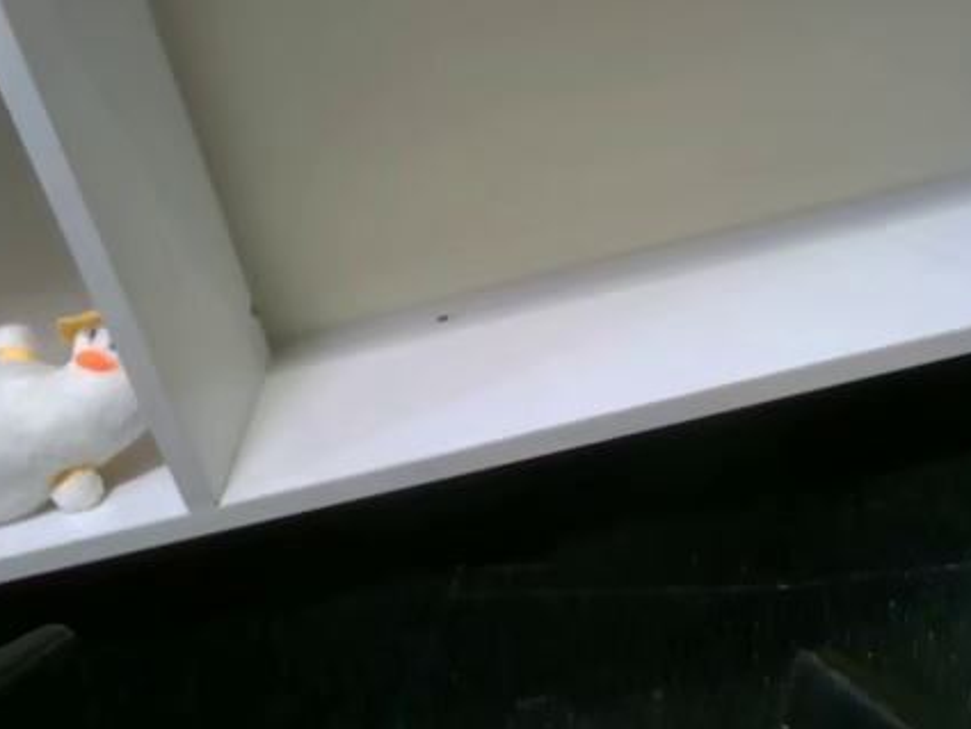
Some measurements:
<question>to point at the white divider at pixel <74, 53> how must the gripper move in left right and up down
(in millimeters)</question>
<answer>left: 143 millimeters, then up: 62 millimeters</answer>
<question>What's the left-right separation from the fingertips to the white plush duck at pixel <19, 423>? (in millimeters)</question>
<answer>left: 188 millimeters</answer>
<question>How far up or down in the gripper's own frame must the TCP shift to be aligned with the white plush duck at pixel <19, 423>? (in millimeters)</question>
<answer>down: 81 millimeters</answer>
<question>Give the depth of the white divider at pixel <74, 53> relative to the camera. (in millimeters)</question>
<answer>278 millimeters</answer>
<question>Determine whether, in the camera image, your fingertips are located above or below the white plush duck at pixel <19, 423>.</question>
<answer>below</answer>
